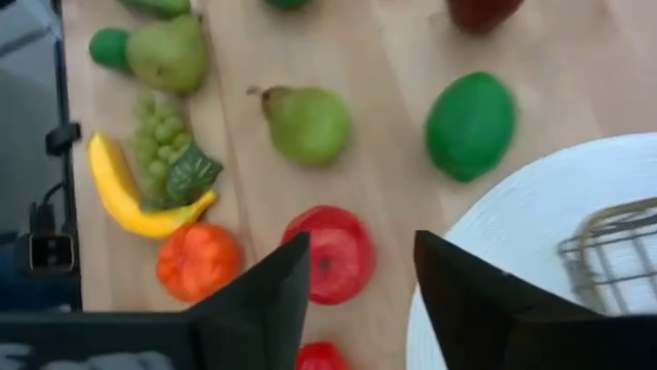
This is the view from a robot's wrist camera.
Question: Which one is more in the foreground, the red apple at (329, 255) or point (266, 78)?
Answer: red apple at (329, 255)

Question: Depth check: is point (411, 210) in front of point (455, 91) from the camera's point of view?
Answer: No

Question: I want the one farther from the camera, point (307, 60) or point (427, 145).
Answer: point (307, 60)

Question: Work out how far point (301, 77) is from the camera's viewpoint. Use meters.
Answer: 0.358

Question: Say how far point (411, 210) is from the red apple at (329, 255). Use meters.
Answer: 0.099

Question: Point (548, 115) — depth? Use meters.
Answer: 0.285

